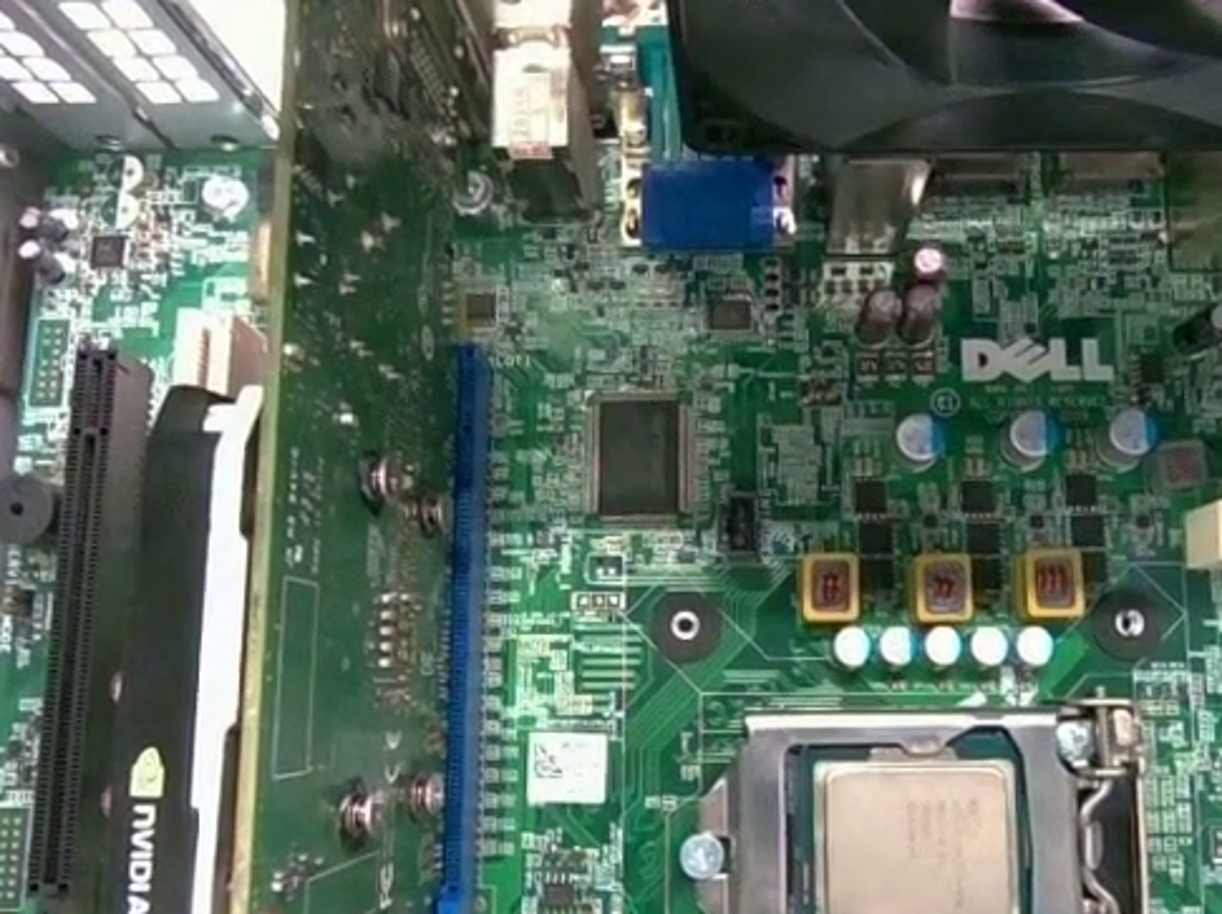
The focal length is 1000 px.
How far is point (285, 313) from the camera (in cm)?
10.3
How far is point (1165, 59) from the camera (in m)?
0.119
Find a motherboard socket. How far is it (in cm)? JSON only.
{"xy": [736, 834], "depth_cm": 16.3}
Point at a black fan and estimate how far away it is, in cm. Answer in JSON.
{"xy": [1077, 51], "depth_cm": 11.8}
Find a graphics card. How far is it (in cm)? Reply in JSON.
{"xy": [157, 706], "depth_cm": 9.8}
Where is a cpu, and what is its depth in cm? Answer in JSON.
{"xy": [918, 867], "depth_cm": 15.9}
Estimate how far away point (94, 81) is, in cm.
16.3
